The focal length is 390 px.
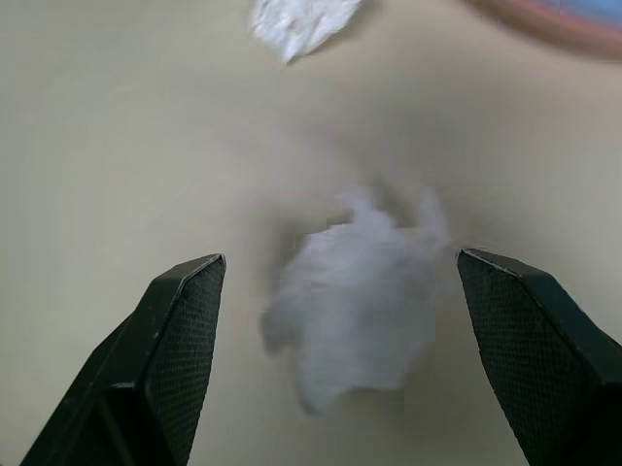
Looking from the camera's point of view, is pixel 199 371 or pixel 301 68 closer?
pixel 199 371

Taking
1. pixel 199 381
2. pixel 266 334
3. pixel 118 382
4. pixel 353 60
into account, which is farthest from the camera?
pixel 353 60

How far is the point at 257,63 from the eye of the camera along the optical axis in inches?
6.49

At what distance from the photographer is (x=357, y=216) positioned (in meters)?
0.138

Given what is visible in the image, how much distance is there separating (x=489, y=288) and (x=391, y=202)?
0.060m

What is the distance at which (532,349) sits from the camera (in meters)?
0.068

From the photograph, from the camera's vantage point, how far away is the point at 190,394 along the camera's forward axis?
2.83 inches

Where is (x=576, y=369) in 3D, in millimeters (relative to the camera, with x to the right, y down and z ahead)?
(41, 21, 58)

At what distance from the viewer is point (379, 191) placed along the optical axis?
0.141 meters

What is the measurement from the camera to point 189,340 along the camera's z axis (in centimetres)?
7.2

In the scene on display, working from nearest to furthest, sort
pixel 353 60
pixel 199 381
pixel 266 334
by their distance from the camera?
pixel 199 381, pixel 266 334, pixel 353 60

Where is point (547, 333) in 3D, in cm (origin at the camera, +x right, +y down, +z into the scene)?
(4.0, 1.7, 6.4)

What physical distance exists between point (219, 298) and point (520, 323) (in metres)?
0.066

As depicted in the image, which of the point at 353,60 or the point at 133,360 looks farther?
the point at 353,60

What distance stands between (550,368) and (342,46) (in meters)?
0.144

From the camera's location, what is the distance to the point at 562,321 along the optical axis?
63 mm

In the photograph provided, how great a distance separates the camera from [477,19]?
0.161 metres

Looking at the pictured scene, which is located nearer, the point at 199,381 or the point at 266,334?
the point at 199,381

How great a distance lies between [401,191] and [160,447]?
0.355ft

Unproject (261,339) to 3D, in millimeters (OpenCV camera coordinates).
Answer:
(-15, 34, 119)

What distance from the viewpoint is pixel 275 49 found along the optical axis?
6.52 inches

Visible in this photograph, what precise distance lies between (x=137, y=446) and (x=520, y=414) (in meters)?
0.068

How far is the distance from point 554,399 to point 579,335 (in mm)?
12
